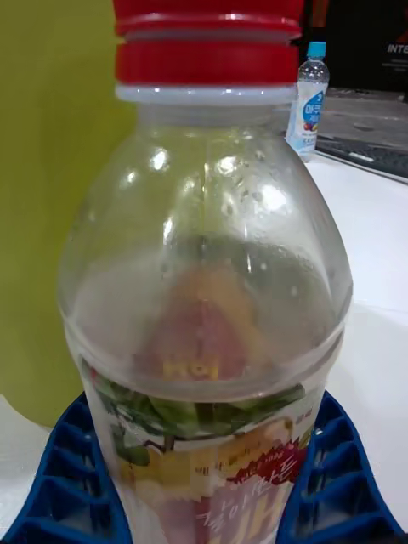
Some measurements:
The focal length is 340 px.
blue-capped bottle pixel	[307, 99]
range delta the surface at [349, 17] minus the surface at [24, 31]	4.17 meters.
